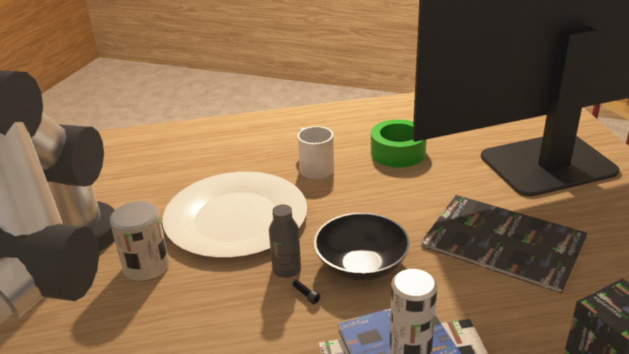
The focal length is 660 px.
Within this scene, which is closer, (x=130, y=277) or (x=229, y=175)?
(x=130, y=277)

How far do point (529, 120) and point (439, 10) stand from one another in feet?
1.671

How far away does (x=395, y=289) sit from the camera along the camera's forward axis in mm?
759

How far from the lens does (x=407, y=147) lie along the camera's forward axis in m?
1.273

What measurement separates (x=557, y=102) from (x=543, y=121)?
0.268 meters

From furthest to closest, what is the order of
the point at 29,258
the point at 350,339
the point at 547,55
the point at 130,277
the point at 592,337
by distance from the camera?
the point at 547,55, the point at 130,277, the point at 350,339, the point at 29,258, the point at 592,337

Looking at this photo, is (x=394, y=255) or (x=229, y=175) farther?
(x=229, y=175)

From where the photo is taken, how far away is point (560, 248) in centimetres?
106.0

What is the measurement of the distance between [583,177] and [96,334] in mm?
890

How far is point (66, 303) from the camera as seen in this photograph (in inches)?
39.81

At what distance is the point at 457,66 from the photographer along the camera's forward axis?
3.593ft

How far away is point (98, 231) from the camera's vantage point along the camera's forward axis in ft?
3.618

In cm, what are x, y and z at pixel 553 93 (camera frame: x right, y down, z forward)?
(42.8, -14.9, 117.8)

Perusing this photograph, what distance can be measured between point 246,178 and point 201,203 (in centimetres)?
10.4

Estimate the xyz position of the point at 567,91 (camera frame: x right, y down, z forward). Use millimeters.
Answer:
(448, -151, 1164)

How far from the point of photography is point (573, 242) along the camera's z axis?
1.070 meters

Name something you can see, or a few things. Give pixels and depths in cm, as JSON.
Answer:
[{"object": "bolt", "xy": [307, 292], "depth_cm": 99.0}, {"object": "monitor", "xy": [522, 80], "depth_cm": 115.4}, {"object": "mug", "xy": [316, 154], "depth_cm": 124.5}, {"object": "bottle", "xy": [284, 242], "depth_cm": 100.1}]

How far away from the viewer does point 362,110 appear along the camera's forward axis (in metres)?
1.505
